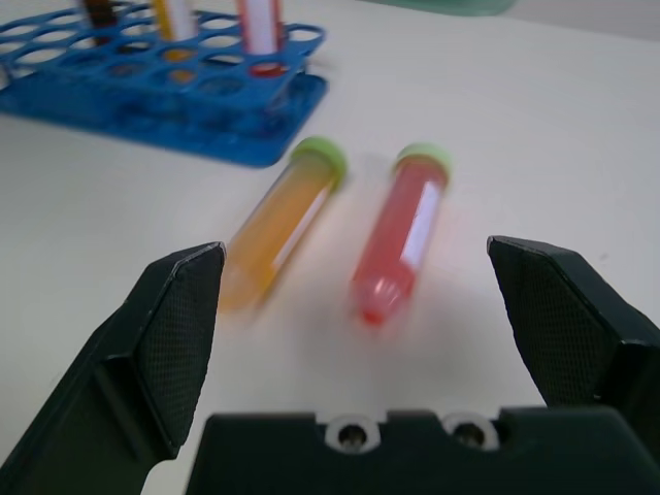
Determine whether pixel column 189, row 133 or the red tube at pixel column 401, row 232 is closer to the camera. The red tube at pixel column 401, row 232
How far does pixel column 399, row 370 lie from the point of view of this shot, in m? 0.166 m
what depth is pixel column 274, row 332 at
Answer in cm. 17.8 cm
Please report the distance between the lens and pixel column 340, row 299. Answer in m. 0.190 m
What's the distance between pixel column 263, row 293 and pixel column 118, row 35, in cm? 25.2 cm
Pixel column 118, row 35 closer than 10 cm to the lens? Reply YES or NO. NO
